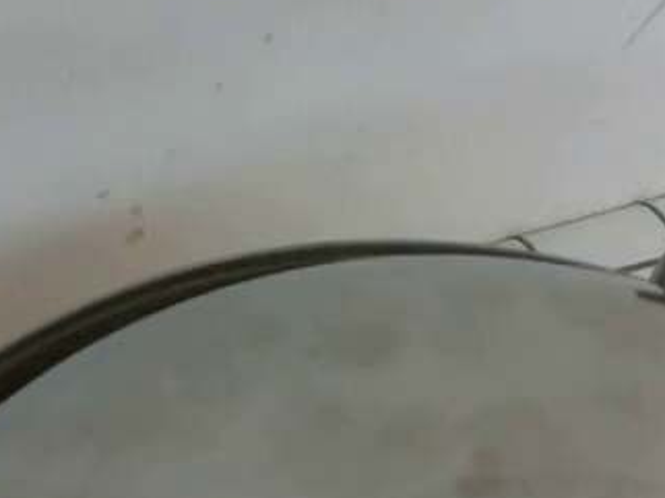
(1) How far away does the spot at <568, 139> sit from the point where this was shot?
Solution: 39.5 centimetres
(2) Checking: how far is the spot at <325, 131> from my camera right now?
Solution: 34.1 centimetres
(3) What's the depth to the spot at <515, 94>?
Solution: 36.3 centimetres
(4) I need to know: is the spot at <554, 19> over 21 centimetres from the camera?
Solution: yep
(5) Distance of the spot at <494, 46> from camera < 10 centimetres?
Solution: nope
